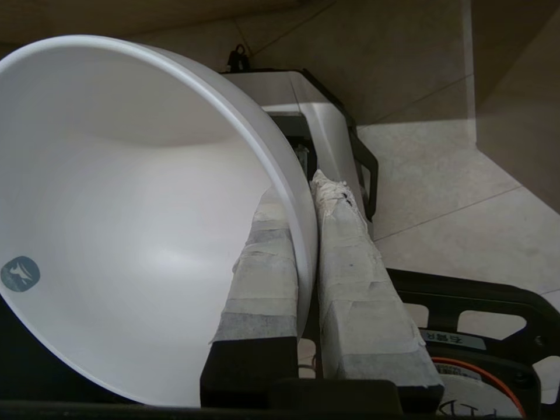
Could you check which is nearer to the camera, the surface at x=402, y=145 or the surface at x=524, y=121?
the surface at x=524, y=121
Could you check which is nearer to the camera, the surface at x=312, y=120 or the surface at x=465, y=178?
the surface at x=312, y=120
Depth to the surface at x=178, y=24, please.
41.3 inches
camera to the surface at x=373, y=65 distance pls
40.2 inches
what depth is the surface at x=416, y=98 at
40.2 inches
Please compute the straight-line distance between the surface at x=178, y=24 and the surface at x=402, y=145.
28.3 inches
